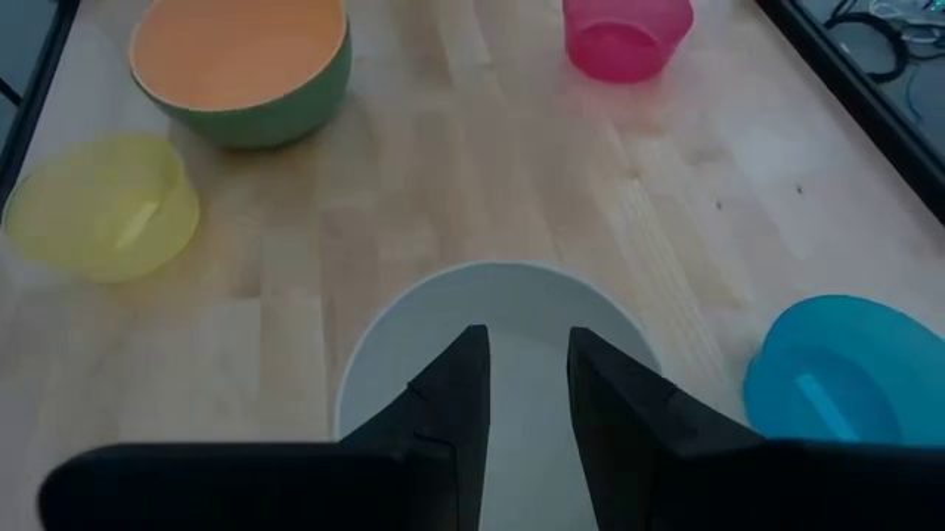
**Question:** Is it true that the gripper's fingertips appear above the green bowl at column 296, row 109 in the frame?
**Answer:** no

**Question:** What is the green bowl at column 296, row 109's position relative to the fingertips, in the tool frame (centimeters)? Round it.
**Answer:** left 15, then up 4, then forward 29

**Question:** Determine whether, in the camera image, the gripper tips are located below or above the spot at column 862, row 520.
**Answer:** above

